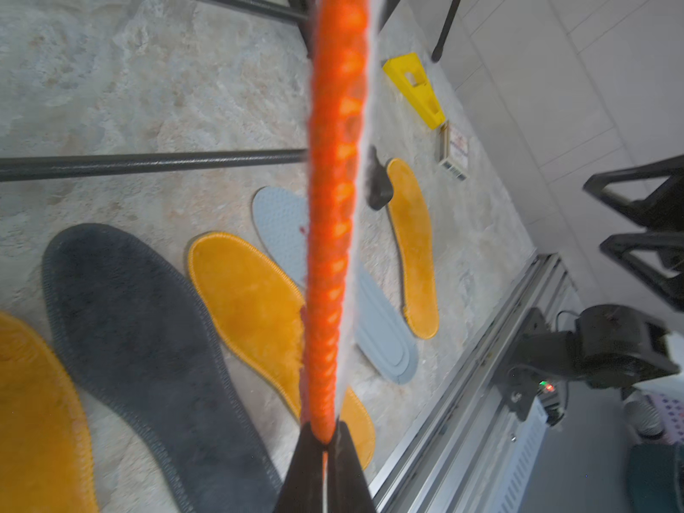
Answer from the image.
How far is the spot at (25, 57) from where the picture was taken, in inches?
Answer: Approximately 8.1 inches.
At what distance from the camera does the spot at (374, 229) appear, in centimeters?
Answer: Its depth is about 36.1 centimeters.
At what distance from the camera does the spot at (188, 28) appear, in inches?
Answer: It's 11.6 inches away.
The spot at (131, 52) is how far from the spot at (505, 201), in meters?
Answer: My estimate is 0.620 meters.
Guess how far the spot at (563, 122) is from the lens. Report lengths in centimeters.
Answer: The depth is 59.0 centimeters.
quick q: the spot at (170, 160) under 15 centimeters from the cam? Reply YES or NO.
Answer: NO
